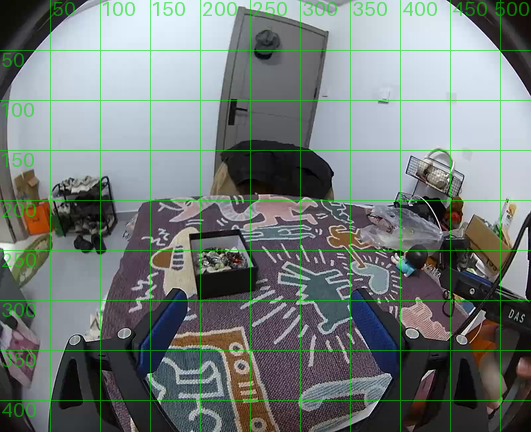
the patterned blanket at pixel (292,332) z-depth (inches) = 11.4
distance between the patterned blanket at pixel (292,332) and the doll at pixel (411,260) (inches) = 14.2
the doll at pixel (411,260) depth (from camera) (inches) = 16.4
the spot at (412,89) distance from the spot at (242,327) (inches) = 52.8
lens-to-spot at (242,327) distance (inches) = 11.3
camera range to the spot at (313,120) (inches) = 68.0
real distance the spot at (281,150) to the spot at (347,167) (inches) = 30.9
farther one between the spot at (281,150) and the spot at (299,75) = spot at (299,75)
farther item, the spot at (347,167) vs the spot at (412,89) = spot at (347,167)
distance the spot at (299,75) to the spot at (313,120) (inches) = 18.2
